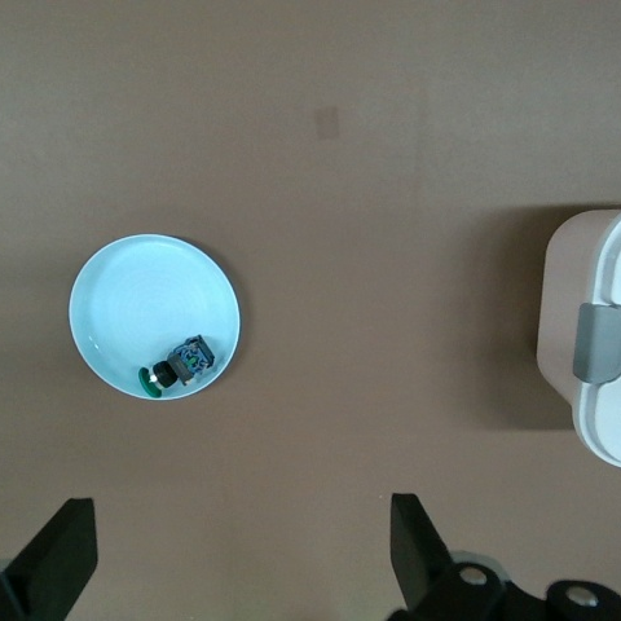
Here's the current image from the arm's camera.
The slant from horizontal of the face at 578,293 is 77 deg.
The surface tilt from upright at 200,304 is 88 deg.
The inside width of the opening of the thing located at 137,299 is 17.4 cm.
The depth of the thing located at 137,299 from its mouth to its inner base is 1.8 cm.
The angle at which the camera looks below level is 76 deg.
